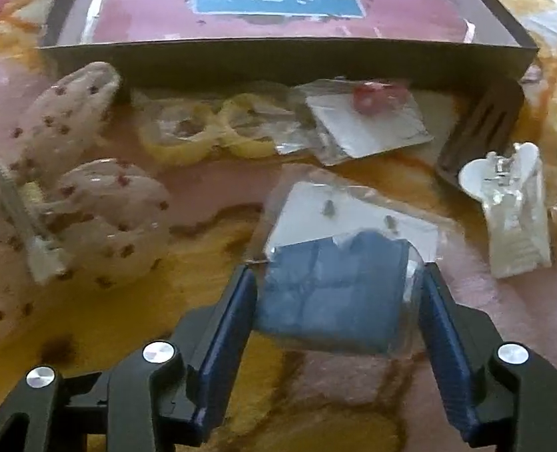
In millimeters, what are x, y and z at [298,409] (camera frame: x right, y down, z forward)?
(5, 64, 133)

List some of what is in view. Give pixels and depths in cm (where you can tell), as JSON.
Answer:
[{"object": "brown comb", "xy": [480, 132], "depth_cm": 21.1}, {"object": "dotted bow clip", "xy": [80, 186], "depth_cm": 12.7}, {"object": "card", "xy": [376, 102], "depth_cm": 18.8}, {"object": "pink floor", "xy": [145, 2], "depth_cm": 24.4}, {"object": "white clip", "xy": [510, 206], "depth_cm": 15.0}, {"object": "bag", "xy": [326, 211]}]

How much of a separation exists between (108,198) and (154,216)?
20 millimetres

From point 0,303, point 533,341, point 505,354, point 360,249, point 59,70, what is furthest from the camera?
point 59,70

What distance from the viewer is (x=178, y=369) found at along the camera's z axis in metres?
0.077

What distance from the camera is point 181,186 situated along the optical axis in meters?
0.177

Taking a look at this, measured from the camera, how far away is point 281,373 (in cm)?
13.9

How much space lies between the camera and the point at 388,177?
0.615 ft

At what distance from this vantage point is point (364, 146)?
0.578 feet

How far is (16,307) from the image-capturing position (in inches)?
4.83

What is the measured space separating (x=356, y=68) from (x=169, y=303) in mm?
149

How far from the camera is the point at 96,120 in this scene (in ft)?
0.460

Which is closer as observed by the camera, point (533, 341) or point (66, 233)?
point (66, 233)

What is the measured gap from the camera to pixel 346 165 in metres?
0.187

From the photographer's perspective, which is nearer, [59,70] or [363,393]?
[363,393]

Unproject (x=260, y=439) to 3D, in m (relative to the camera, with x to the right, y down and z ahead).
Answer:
(-0.008, 0.074, 0.129)

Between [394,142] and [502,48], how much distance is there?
10.5 centimetres

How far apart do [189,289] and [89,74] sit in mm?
92
